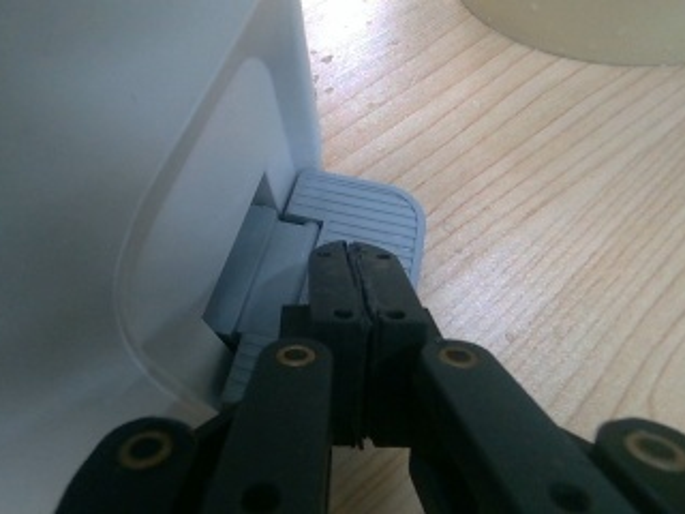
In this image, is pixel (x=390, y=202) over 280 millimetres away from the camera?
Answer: No
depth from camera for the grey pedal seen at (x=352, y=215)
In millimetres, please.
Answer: About 122 millimetres.
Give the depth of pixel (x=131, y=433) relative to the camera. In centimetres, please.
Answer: It's roughly 5.6 centimetres from the lens.
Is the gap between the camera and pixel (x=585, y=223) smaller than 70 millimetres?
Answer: No
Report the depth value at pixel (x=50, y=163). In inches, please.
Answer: Roughly 2.0 inches.
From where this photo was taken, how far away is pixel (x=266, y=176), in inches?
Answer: Somewhere near 4.5 inches.
